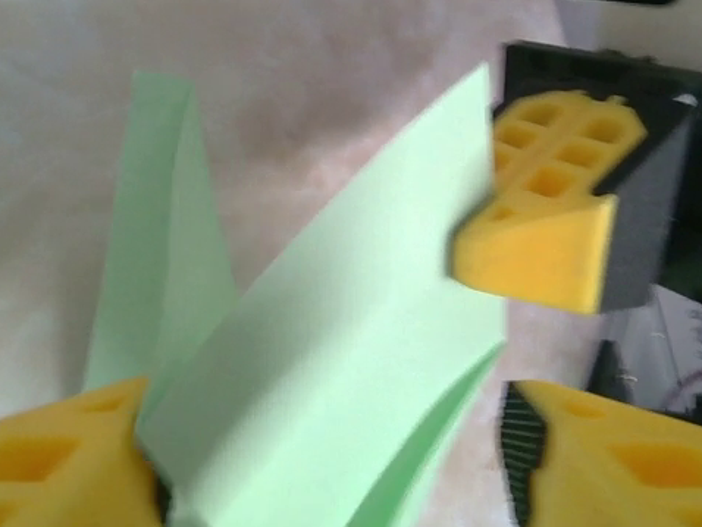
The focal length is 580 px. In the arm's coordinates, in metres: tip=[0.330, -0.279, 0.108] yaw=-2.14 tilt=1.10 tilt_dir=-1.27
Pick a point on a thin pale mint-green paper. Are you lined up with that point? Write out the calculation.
Thin pale mint-green paper: pixel (275, 433)
Spot straight below the gripper: (297, 404)
Offset right in the image: about -0.004 m
Offset up in the image: about -0.005 m
Image right, in the arm's axes = (cos(yaw), sin(yaw)) = (cos(-2.14), sin(-2.14)) = (-0.539, -0.842)
Image up, in the arm's axes = (-sin(yaw), cos(yaw)) = (0.842, -0.539)
Move = offset right * image right + offset up * image up = -0.004 * (-0.539, -0.842) + (-0.005) * (0.842, -0.539) = (-0.002, 0.006) m
Goal = tip + move = (0.330, -0.279) + (-0.002, 0.006) = (0.328, -0.273) m
Distance to move = sqrt((-0.002)^2 + 0.006^2) = 0.006 m
Lined up (within 0.02 m)? 0.006 < 0.02, so yes
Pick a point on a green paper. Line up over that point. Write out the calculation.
Green paper: pixel (166, 294)
Spot straight below the gripper: (297, 404)
Offset right in the image: about 0.022 m, ignoring height (the point only appears left of the landing spot because of the viewpoint)
Offset up in the image: about 0.026 m
Image right, in the arm's axes = (cos(yaw), sin(yaw)) = (cos(-2.14), sin(-2.14)) = (-0.539, -0.842)
Image up, in the arm's axes = (-sin(yaw), cos(yaw)) = (0.842, -0.539)
Move = offset right * image right + offset up * image up = 0.022 * (-0.539, -0.842) + 0.026 * (0.842, -0.539) = (0.010, -0.033) m
Goal = tip + move = (0.330, -0.279) + (0.010, -0.033) = (0.340, -0.312) m
Distance to move = sqrt(0.010^2 + (-0.033)^2) = 0.034 m
Lined up before the move (within 0.02 m)? 0.034 >= 0.02, so no
